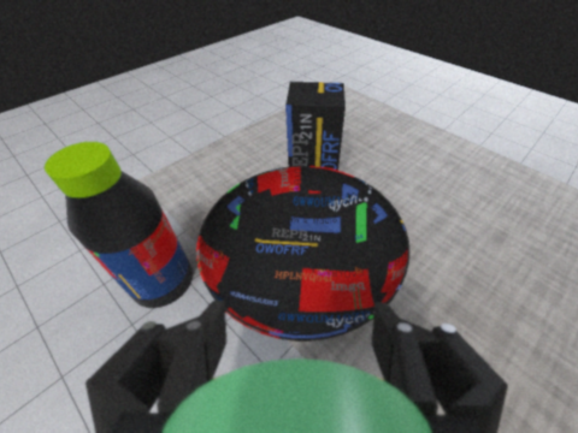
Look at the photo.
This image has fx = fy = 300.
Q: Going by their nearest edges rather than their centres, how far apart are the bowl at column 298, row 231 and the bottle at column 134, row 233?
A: 0.014 meters
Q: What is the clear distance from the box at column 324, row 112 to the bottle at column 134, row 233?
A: 0.119 meters
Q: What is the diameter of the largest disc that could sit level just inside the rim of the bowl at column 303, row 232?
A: 0.153 meters
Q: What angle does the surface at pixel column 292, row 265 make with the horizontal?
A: 0°
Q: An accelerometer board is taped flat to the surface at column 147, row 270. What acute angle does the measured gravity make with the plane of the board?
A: 0°
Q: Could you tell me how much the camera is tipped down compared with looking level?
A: 49°
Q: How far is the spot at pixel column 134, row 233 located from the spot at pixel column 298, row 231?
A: 0.136 meters
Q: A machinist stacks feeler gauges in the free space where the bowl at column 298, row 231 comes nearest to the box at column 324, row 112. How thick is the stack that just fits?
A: 0.008 meters
